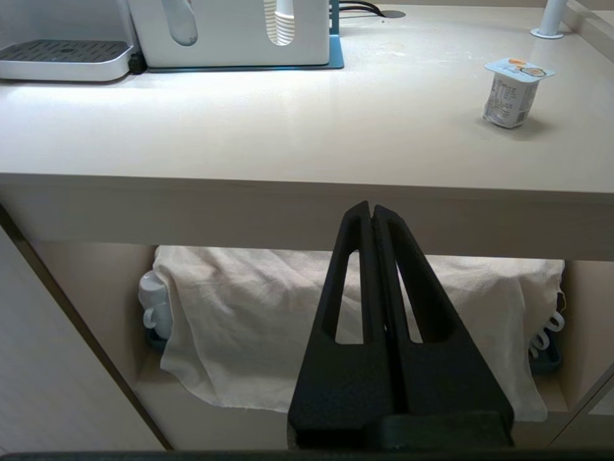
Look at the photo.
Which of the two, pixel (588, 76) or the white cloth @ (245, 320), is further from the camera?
The white cloth @ (245, 320) is deeper.
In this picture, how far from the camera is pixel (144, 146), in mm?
Pixel (144, 146) sits about 480 millimeters away.
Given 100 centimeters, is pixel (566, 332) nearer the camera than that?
yes
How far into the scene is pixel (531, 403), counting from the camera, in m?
I'd estimate 0.716 meters.
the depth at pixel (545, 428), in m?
0.761 meters from the camera.
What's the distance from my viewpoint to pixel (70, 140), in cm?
Close to 49.6 centimeters.
